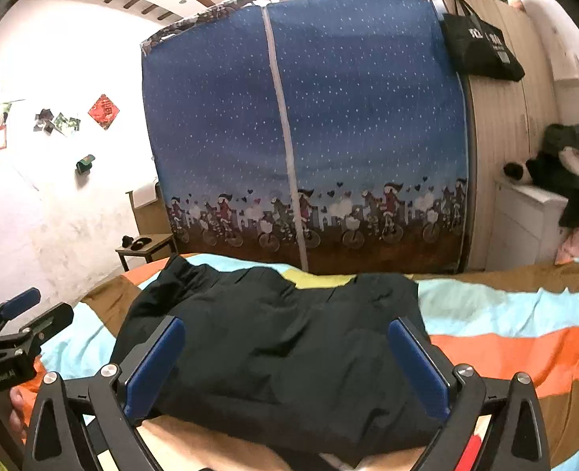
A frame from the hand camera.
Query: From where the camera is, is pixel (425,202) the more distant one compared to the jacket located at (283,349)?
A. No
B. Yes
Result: B.
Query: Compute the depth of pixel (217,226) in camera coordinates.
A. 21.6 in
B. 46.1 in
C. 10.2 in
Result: B.
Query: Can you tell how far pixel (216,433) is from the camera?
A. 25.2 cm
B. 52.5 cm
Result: A.
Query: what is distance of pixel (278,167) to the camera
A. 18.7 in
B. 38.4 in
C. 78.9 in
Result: B.
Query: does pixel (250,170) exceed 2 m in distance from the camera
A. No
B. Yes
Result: A.
